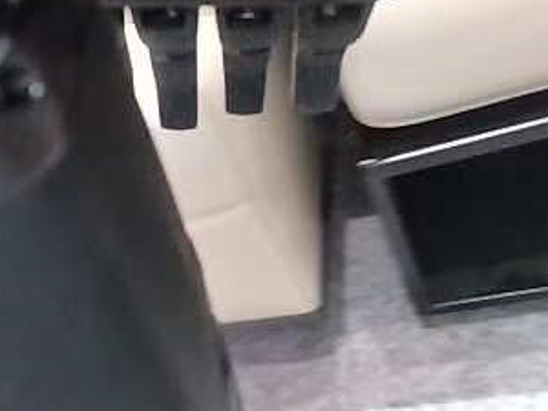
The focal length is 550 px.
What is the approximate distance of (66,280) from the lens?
61 millimetres

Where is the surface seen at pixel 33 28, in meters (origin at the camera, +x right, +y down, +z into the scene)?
(-0.023, -0.017, 0.049)

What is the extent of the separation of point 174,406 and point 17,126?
4.6 cm

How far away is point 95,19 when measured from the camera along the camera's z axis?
5.9cm

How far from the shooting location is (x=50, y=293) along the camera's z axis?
0.061 m

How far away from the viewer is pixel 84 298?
0.205 ft

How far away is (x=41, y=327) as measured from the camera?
63 mm

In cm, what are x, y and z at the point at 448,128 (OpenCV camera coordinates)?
(12.2, -5.6, 41.2)

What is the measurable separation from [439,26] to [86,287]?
0.355 metres

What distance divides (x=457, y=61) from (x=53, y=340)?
1.208 feet

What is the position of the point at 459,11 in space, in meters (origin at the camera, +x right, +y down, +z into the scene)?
(0.116, -0.124, 0.362)

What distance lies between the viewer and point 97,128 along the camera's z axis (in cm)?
5.7

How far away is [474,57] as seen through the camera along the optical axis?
0.379 metres

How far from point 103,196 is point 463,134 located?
1.245 feet

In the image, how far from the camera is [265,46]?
124 millimetres

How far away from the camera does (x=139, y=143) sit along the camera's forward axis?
0.216 feet

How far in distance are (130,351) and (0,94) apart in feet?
0.120
